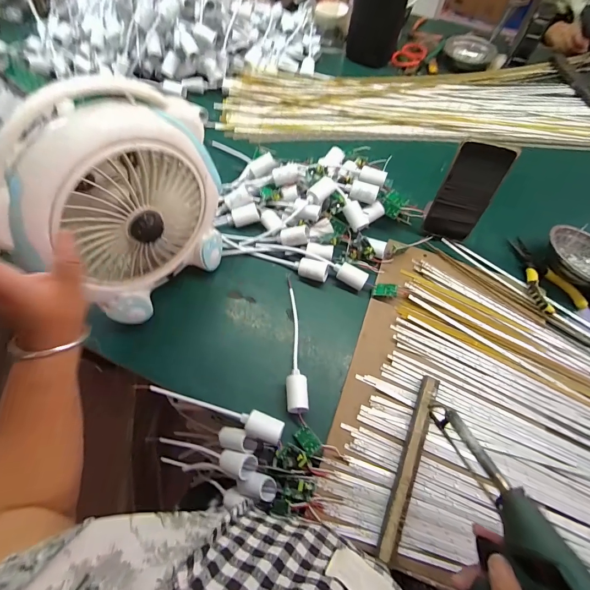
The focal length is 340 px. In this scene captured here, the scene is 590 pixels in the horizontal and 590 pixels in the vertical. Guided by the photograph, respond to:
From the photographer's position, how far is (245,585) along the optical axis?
0.235 meters

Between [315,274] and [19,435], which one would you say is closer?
[19,435]

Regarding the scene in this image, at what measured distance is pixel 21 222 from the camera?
1.037 feet

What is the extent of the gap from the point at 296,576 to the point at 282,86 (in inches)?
32.85

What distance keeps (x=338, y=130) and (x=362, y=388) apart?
54.4 cm

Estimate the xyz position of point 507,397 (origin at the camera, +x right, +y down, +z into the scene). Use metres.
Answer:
(0.281, 0.135, 0.445)

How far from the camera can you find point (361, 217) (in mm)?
542

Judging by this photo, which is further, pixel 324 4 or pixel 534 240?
pixel 324 4

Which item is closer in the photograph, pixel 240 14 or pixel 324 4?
pixel 240 14

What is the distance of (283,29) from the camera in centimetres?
82.6

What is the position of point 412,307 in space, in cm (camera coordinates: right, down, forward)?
(17.8, 1.9, 51.1)

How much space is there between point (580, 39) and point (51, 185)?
1.211m

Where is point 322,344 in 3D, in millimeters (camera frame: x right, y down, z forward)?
(40, 72, 486)

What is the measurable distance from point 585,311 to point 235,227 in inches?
22.06

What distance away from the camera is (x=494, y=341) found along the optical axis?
481 mm

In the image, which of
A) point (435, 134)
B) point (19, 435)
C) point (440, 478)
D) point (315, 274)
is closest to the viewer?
point (19, 435)

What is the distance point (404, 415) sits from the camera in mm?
435

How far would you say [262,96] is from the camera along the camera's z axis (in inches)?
28.74

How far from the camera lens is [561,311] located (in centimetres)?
52.1

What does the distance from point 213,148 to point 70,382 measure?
50.5 cm

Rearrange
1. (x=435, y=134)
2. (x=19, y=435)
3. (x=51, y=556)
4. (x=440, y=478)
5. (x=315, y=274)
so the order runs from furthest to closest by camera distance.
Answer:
(x=435, y=134)
(x=315, y=274)
(x=440, y=478)
(x=19, y=435)
(x=51, y=556)

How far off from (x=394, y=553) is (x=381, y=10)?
99.8 cm

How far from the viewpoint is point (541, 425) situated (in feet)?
1.405
